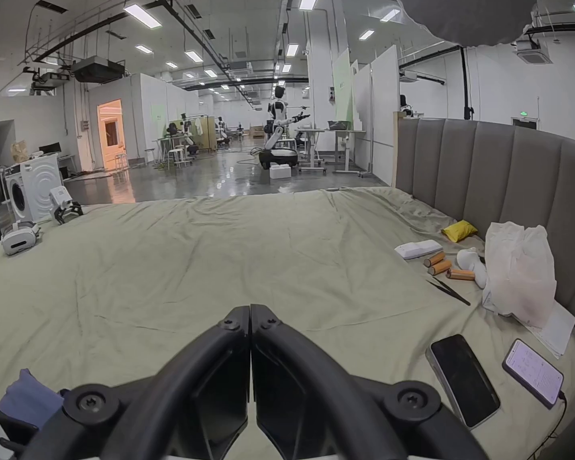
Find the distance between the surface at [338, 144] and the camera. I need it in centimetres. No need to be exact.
475 cm
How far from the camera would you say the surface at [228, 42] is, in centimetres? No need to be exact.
558 cm
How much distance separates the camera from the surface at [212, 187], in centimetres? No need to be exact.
324 cm
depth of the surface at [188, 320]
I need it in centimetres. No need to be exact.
35 cm
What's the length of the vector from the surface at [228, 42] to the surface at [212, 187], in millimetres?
5985 mm
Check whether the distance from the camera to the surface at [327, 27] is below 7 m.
yes
